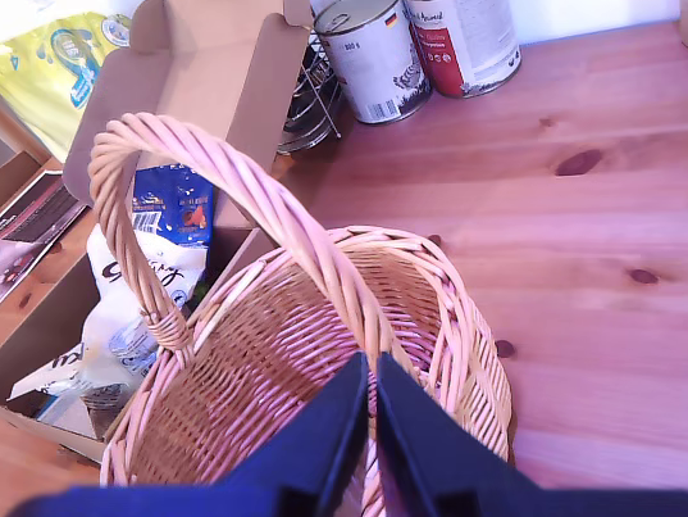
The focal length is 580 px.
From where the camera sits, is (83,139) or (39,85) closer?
(83,139)

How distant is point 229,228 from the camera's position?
501 millimetres

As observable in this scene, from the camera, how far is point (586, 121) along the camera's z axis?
0.506 metres

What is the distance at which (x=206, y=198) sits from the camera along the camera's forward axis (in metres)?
0.513

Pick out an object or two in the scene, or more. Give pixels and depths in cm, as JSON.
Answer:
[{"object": "dark blue bag", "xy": [171, 199], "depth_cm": 53.9}]

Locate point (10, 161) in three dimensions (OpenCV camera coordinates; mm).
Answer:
(-543, -159, 966)

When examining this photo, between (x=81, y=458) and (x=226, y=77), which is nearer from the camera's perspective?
(x=81, y=458)

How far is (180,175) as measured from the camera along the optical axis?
538mm

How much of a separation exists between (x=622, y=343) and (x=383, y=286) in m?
0.148

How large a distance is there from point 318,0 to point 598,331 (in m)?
0.511

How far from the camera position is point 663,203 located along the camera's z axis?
41.0 cm

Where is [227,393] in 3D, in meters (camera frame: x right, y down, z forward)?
(-0.070, 0.081, 0.353)

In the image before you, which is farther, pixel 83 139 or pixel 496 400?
pixel 83 139

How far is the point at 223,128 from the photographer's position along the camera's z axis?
53.3cm

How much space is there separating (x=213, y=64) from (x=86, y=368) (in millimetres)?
315

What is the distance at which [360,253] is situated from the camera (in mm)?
344

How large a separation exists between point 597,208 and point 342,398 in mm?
382

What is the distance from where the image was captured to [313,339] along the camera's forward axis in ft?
1.269
